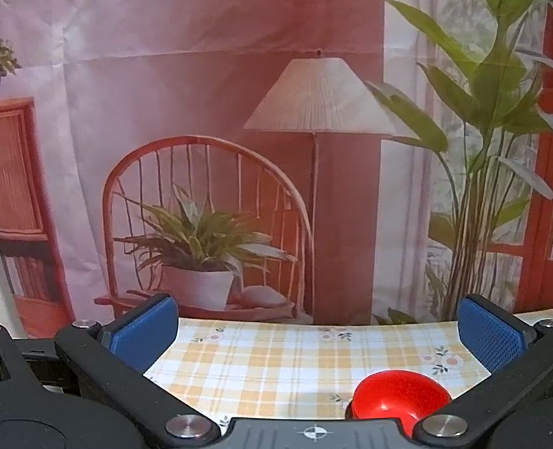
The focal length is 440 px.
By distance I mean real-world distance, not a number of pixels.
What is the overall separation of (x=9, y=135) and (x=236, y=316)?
538 mm

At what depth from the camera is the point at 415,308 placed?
732mm

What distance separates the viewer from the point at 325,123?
63.9 centimetres

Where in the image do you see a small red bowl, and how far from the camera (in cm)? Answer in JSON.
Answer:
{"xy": [398, 395], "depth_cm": 46.1}

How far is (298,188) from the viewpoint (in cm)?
68.6

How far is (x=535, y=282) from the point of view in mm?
665

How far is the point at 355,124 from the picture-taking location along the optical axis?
633 mm

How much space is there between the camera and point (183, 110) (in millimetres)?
644

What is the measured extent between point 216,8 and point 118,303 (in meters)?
0.58

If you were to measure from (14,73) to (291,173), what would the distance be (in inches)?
20.48

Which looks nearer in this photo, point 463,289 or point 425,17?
point 425,17

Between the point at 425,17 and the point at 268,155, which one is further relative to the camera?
the point at 268,155

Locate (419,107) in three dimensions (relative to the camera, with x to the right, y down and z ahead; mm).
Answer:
(214, -174, 607)

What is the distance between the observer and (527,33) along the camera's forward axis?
524 mm

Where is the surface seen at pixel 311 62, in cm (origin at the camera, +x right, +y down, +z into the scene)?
(4.9, -23.9, 60.6)

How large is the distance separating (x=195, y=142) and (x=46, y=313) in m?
0.53

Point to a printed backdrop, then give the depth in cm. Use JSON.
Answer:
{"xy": [267, 64], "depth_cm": 61.4}

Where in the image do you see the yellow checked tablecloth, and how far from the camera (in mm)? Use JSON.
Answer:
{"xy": [279, 360], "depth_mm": 585}

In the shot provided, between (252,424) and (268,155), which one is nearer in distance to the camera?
(252,424)

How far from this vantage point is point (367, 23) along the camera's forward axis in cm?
56.0
